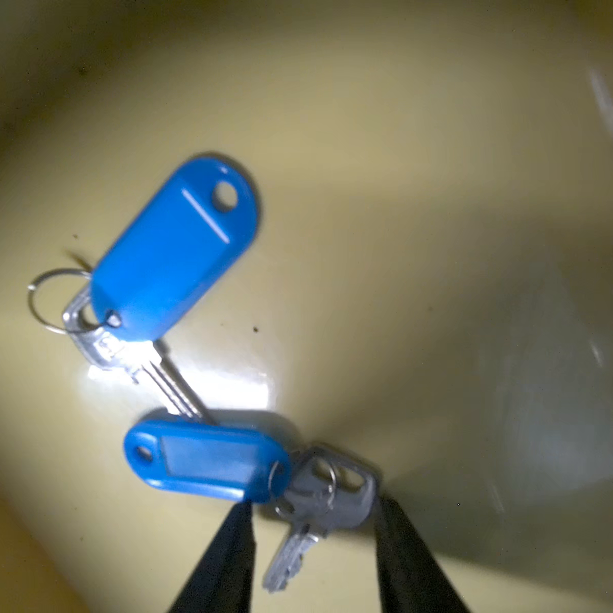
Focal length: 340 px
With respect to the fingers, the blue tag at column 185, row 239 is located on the left.
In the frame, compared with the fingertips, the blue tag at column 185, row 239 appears higher.
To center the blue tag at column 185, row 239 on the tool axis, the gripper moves 29 millimetres to the left and 67 millimetres up.
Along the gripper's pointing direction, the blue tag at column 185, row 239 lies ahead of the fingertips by 18 millimetres.
